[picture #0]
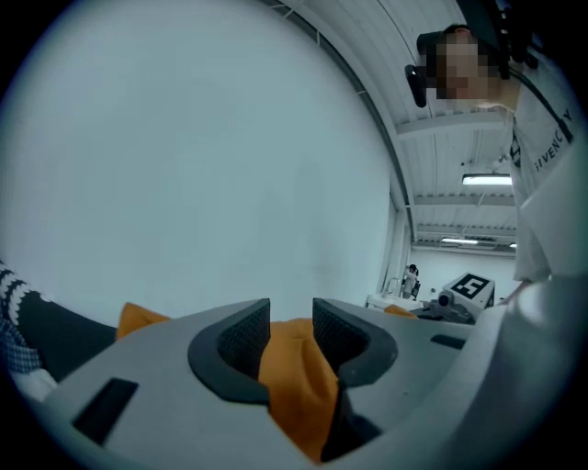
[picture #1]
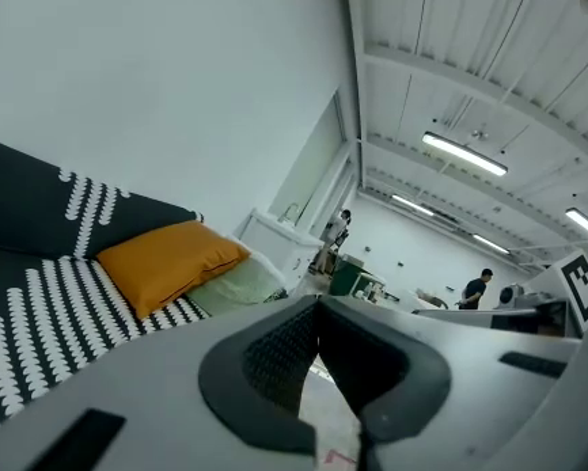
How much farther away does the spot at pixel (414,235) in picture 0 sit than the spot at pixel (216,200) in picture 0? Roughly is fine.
roughly 337 cm
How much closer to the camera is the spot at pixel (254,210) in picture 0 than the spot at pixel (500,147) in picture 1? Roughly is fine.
130 cm
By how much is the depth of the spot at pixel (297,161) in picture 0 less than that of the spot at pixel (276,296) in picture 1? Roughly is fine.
48 cm
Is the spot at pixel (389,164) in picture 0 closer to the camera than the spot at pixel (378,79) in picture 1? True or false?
true
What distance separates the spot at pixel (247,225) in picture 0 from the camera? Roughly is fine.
roughly 39 cm
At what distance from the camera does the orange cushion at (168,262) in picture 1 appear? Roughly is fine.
roughly 69 cm
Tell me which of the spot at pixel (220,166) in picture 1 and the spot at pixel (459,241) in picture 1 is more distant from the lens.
the spot at pixel (459,241) in picture 1
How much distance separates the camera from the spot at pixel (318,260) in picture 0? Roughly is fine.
roughly 60 cm
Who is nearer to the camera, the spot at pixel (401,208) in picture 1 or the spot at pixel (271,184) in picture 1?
the spot at pixel (271,184) in picture 1
